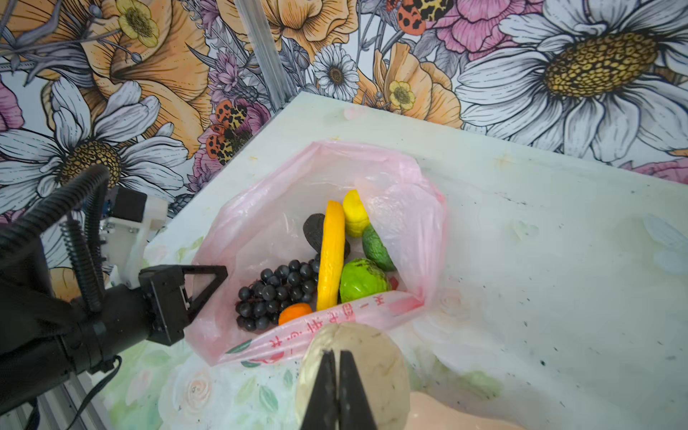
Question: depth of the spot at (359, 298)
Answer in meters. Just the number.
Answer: 0.294

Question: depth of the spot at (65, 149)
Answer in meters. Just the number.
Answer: 0.397

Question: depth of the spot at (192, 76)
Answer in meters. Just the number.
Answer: 0.509

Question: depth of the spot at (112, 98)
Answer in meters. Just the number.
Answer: 0.421

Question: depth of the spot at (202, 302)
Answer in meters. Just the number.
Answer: 0.287

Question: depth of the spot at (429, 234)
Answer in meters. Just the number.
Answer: 0.283

